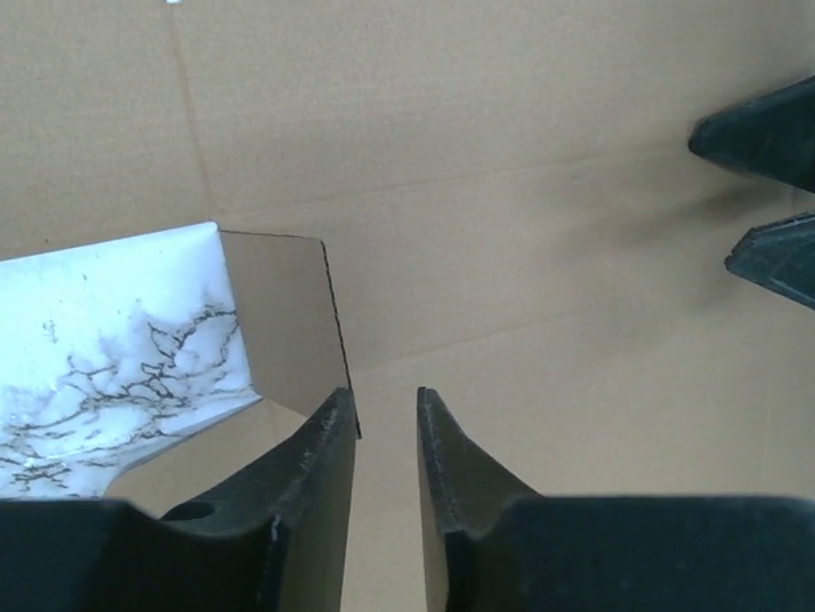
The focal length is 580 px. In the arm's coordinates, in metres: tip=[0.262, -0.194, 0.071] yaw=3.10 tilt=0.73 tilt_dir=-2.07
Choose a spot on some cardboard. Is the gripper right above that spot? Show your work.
Cardboard: at (448, 136)
Where the gripper would land: (328, 344)
Error right in the image ≈ 0.043 m
Error up in the image ≈ 0.071 m
Image right, in the arm's axes = (cos(yaw), sin(yaw)) = (cos(3.10), sin(3.10)) = (-0.999, 0.042)
Image up, in the arm's axes = (-sin(yaw), cos(yaw)) = (-0.042, -0.999)
Move = error right × image right + error up × image up = 0.043 × (-0.999, 0.042) + 0.071 × (-0.042, -0.999) = (-0.046, -0.069) m
Goal = tip + move = (0.262, -0.194) + (-0.046, -0.069) = (0.216, -0.263) m
Distance to move = √((-0.046)² + (-0.069)²) = 0.083 m
Lined up (within 0.02 m)? 0.083 ≥ 0.02, so no
